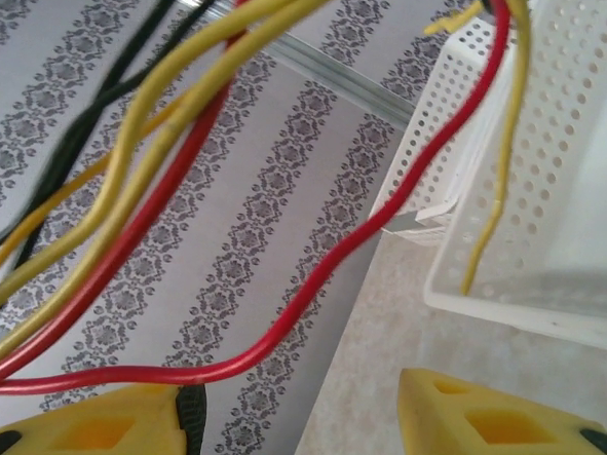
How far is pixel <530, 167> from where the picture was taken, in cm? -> 31.5
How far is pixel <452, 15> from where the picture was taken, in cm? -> 59.5
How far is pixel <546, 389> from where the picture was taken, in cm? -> 25.8
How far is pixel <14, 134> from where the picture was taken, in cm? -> 64.5
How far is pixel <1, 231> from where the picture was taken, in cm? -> 61.4
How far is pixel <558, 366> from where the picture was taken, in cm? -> 26.0
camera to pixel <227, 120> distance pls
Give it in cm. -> 73.9
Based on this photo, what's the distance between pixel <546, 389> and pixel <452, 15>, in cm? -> 53.7
